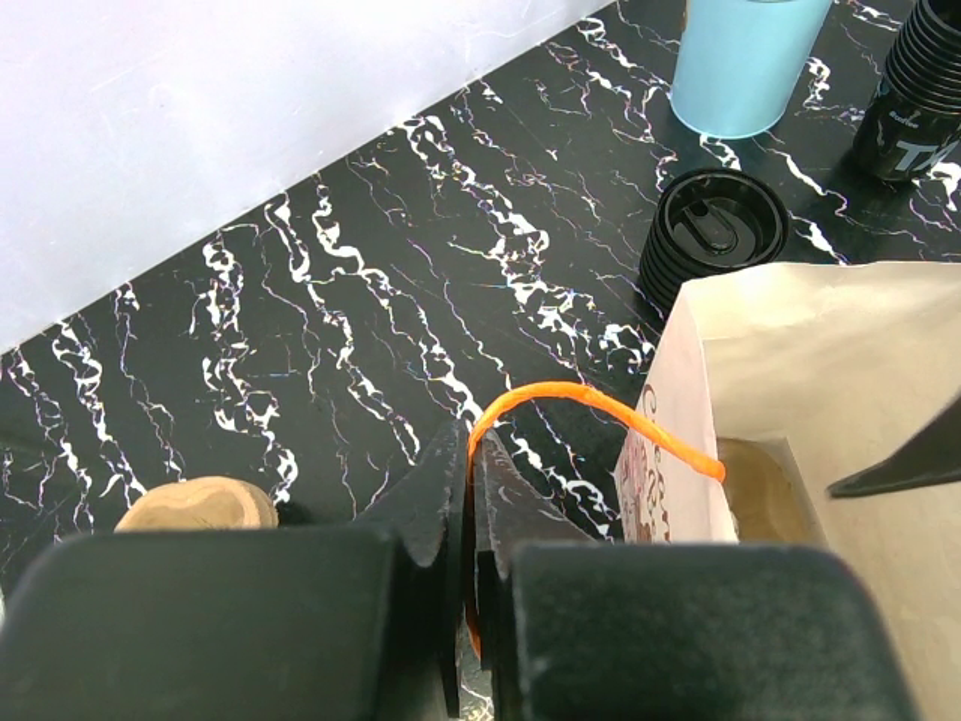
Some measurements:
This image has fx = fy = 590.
Which side of the fingers is the bag at (819,367) on, and how far over (cm)? Round it. -> 15 right
What distance along the pointing axis separates the jaws from the bag at (819,367) (cm)? Round it. Leave out the unit. -> 9
